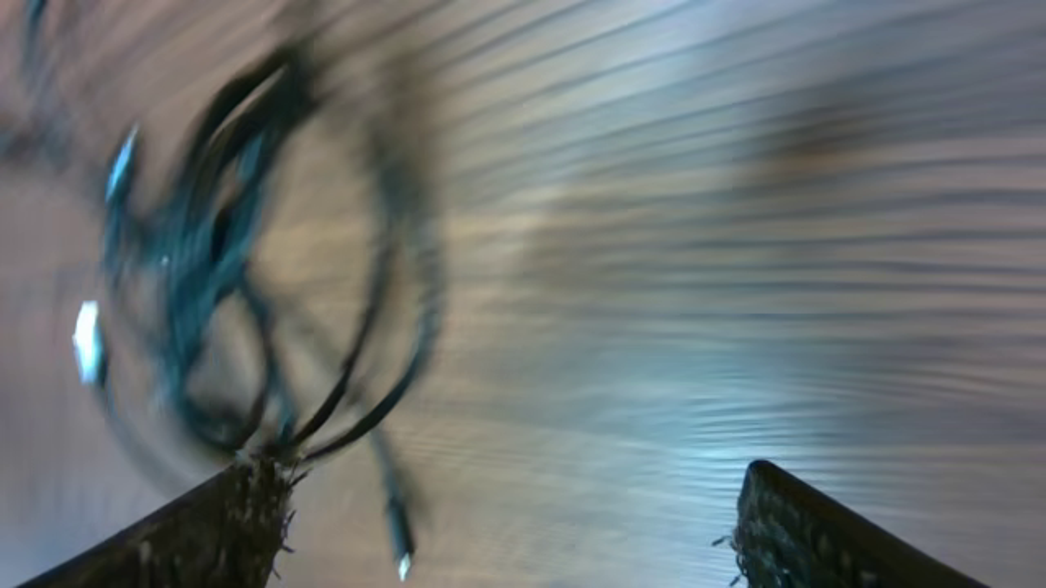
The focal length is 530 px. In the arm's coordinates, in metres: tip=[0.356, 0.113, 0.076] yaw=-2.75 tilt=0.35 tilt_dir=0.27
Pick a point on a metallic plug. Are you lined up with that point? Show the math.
Metallic plug: pixel (89, 342)
Going straight down, the gripper lands at: (610, 305)
Offset right in the image ≈ -0.283 m
Offset up in the image ≈ -0.068 m
Image right, in the arm's axes = (cos(yaw), sin(yaw)) = (cos(-2.75), sin(-2.75)) = (-0.924, -0.382)
Image up, in the arm's axes = (-sin(yaw), cos(yaw)) = (0.382, -0.924)
Move = offset right × image right + offset up × image up = -0.283 × (-0.924, -0.382) + (-0.068) × (0.382, -0.924) = (0.236, 0.171) m
New position = tip + move = (0.356, 0.113) + (0.236, 0.171) = (0.592, 0.284) m
Distance to move = √(0.236² + 0.171²) = 0.291 m
Lined up (within 0.02 m)? 0.291 ≥ 0.02, so no
